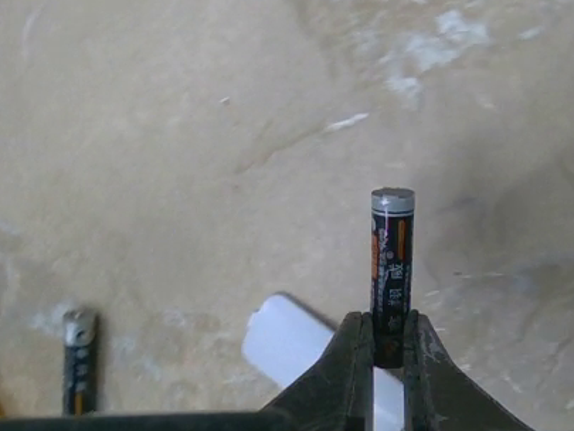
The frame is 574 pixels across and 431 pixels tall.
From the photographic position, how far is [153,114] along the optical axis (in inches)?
7.76

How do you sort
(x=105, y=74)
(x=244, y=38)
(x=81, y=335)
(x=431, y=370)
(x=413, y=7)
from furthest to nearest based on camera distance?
(x=81, y=335) → (x=105, y=74) → (x=244, y=38) → (x=413, y=7) → (x=431, y=370)

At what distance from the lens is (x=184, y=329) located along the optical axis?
0.694 ft

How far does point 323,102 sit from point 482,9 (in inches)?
1.95

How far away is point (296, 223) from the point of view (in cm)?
18.5

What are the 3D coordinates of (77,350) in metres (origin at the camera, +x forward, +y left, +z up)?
(0.222, 0.069, -0.046)

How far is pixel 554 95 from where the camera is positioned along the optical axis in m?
0.15

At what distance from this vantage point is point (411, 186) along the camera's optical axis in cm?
16.7

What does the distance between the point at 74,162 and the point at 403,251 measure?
0.411 ft

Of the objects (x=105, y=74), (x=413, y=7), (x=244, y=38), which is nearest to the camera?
(x=413, y=7)

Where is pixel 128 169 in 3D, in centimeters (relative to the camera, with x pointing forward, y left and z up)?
(20.6, 4.9, 1.4)

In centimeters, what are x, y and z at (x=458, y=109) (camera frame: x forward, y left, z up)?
(15.7, -4.5, 2.8)

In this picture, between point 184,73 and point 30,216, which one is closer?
point 184,73

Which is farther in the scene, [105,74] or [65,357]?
[65,357]

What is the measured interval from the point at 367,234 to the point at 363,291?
0.057 ft

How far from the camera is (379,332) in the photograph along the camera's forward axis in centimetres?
13.2

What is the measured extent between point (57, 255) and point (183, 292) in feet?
0.16

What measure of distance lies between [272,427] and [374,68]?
0.466ft

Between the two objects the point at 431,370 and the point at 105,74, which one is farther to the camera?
the point at 105,74

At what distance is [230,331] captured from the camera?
20.4 cm

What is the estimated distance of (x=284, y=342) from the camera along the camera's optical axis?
7.58 inches

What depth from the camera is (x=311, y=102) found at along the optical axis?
6.86 inches

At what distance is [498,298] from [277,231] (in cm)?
6.8
